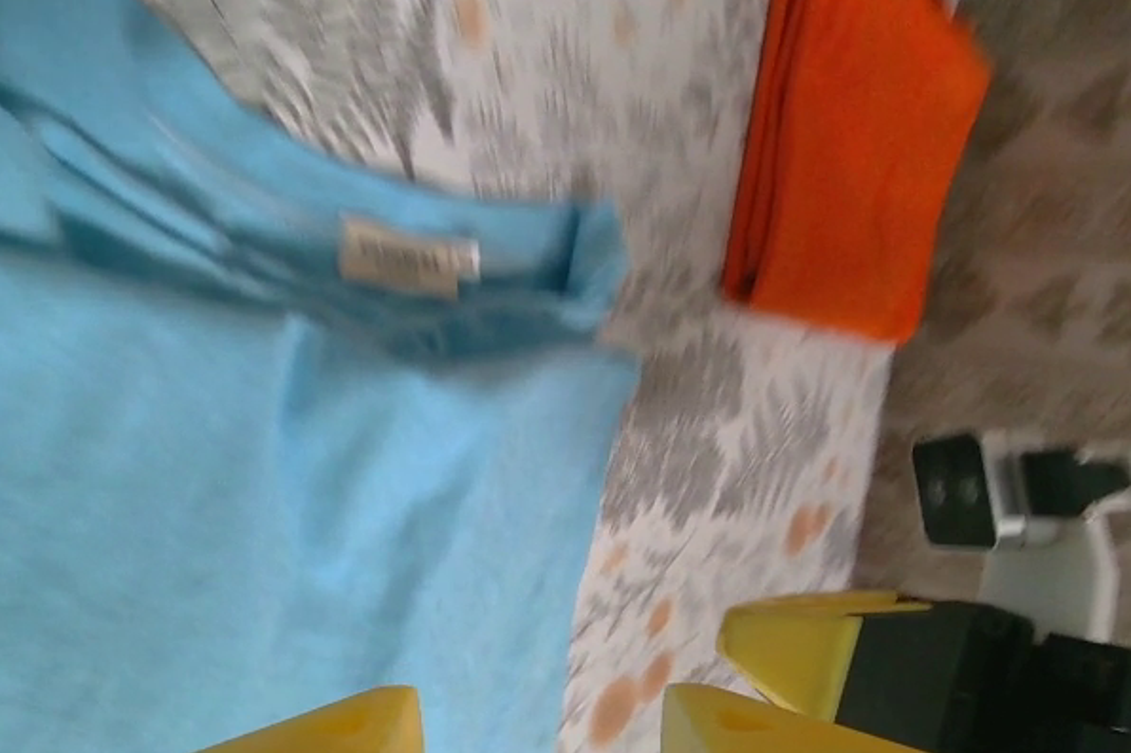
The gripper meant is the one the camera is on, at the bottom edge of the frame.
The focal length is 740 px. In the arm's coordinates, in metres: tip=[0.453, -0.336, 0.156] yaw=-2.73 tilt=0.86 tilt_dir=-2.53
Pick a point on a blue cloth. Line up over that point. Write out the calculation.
Blue cloth: pixel (240, 488)
Going straight down, the gripper lands at: (163, 506)
Error right in the picture ≈ 0.017 m
Error up in the picture ≈ 0.000 m
Picture right, in the arm's axes = (cos(yaw), sin(yaw)) = (cos(-2.73), sin(-2.73)) = (-0.916, -0.400)
Picture up, in the arm's axes = (-sin(yaw), cos(yaw)) = (0.400, -0.916)
Move = error right × picture right + error up × picture up = 0.017 × (-0.916, -0.400) + 0.000 × (0.400, -0.916) = (-0.016, -0.007) m
New position = tip + move = (0.453, -0.336) + (-0.016, -0.007) = (0.437, -0.343) m
Length of the move = √((-0.016)² + (-0.007)²) = 0.017 m
Lined up to begin with (within 0.02 m)? 0.017 < 0.02, so yes
